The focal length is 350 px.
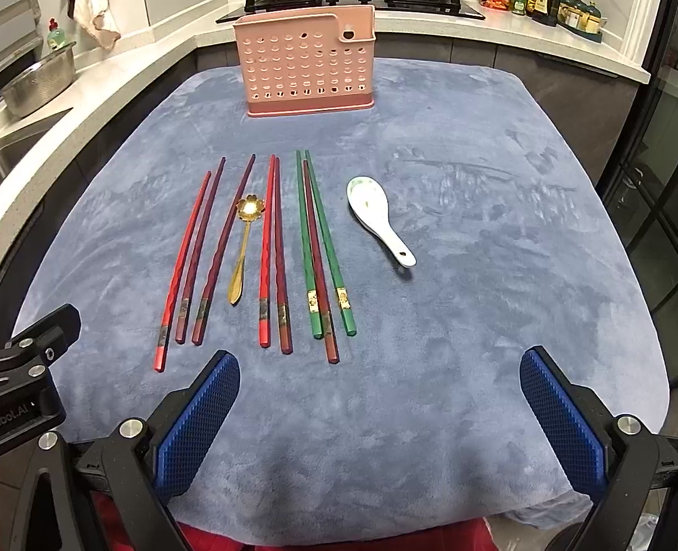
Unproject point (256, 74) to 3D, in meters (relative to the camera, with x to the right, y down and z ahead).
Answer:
(-0.119, -0.269, 0.407)

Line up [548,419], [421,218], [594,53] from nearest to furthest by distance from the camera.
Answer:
[548,419] → [421,218] → [594,53]

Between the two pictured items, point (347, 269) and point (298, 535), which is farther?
point (347, 269)

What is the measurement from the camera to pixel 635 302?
242 mm

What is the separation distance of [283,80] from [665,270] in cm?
113.4

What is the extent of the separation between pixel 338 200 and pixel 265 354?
170 mm

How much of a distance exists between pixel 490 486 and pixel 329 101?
476 mm

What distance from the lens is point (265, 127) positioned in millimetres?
440

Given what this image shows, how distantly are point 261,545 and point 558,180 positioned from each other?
0.46 m

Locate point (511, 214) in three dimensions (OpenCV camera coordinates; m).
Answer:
(0.172, -0.061, 0.316)

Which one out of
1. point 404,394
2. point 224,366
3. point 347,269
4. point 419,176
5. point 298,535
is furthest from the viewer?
point 419,176

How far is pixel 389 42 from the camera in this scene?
71.6 cm

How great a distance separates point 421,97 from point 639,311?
0.42m

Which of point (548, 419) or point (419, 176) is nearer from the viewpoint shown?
point (548, 419)

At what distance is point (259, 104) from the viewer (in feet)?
1.47

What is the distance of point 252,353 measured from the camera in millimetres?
251

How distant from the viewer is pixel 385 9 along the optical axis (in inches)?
28.12

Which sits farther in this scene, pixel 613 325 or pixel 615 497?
pixel 613 325

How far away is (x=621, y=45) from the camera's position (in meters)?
0.65

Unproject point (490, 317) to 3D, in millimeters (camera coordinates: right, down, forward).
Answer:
(117, 34, 252)

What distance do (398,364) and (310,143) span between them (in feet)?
0.95

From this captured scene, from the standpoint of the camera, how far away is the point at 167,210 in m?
0.35

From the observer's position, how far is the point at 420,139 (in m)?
0.40
